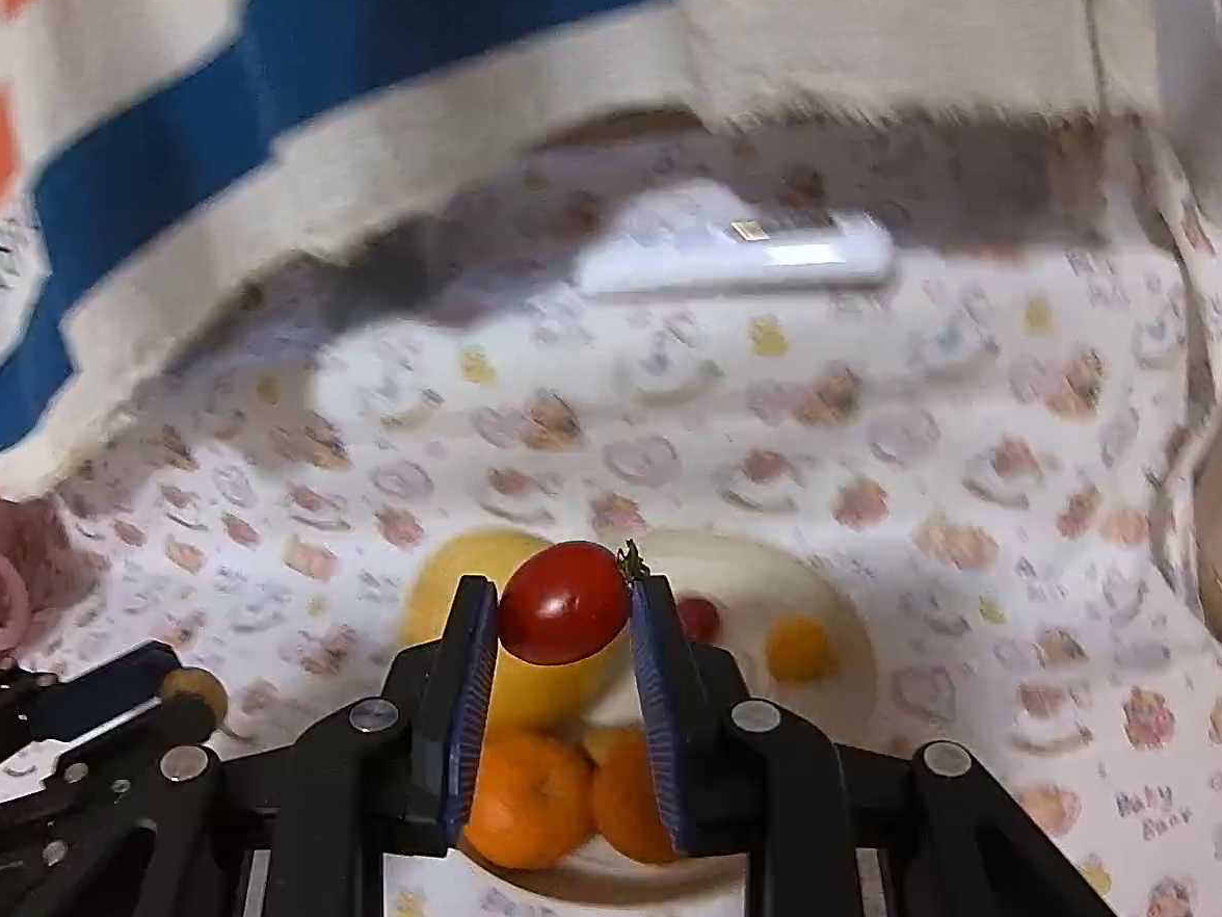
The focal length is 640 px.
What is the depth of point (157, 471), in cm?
38.8
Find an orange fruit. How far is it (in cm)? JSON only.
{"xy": [531, 809], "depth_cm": 18.2}
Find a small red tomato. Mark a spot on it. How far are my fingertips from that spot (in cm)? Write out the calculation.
Where the fingertips would meet: at (569, 604), depth ≈ 12.9 cm
Small red tomato: at (565, 607), depth ≈ 12.2 cm
Forward = object depth - fingertip depth = 12.2 - 12.9 = -0.7 cm
Right of the fingertips ≈ -0.1 cm
Down from the fingertips ≈ -0.2 cm
Total distance = sqrt(forward^2 + right^2 + down^2) = sqrt((-0.7)^2 + (-0.1)^2 + (-0.2)^2) = 0.7 cm
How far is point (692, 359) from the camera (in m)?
0.269
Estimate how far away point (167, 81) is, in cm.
21.5
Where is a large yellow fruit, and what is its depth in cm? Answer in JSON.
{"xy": [531, 697], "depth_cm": 21.4}
